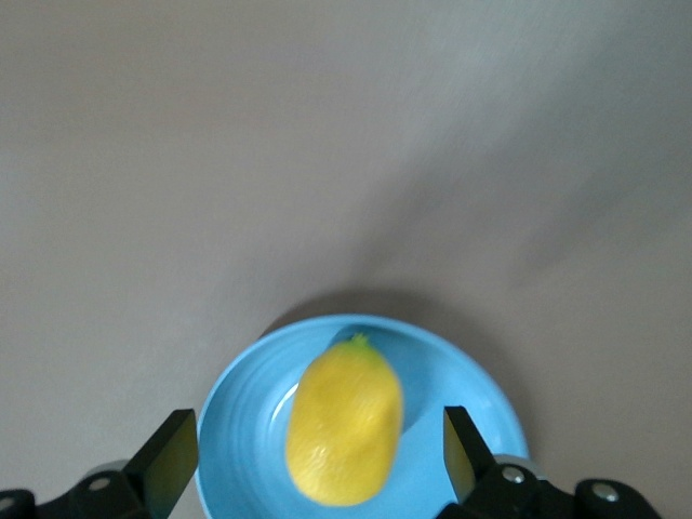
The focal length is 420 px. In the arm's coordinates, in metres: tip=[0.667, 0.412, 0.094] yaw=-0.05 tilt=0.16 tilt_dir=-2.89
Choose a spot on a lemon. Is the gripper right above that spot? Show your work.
Lemon: pixel (347, 415)
Spot straight below the gripper: (344, 354)
Error right in the picture ≈ 0.004 m
Error up in the picture ≈ -0.026 m
Picture right, in the arm's axes = (cos(yaw), sin(yaw)) = (cos(-0.05), sin(-0.05)) = (0.999, -0.050)
Picture up, in the arm's axes = (-sin(yaw), cos(yaw)) = (0.050, 0.999)
Move = error right * picture right + error up * picture up = 0.004 * (0.999, -0.050) + (-0.026) * (0.050, 0.999) = (0.003, -0.026) m
Target = tip + move = (0.667, 0.412) + (0.003, -0.026) = (0.670, 0.386) m
Distance to move = sqrt(0.003^2 + (-0.026)^2) = 0.026 m
Lined up (within 0.02 m)? 0.026 >= 0.02, so no
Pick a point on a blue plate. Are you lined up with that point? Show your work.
Blue plate: pixel (243, 480)
Spot straight below the gripper: (344, 354)
Error right in the picture ≈ -0.068 m
Error up in the picture ≈ -0.091 m
Picture right, in the arm's axes = (cos(yaw), sin(yaw)) = (cos(-0.05), sin(-0.05)) = (0.999, -0.050)
Picture up, in the arm's axes = (-sin(yaw), cos(yaw)) = (0.050, 0.999)
Move = error right * picture right + error up * picture up = -0.068 * (0.999, -0.050) + (-0.091) * (0.050, 0.999) = (-0.072, -0.088) m
Target = tip + move = (0.667, 0.412) + (-0.072, -0.088) = (0.595, 0.324) m
Distance to move = sqrt((-0.072)^2 + (-0.088)^2) = 0.114 m
Lined up (within 0.02 m)? 0.114 >= 0.02, so no
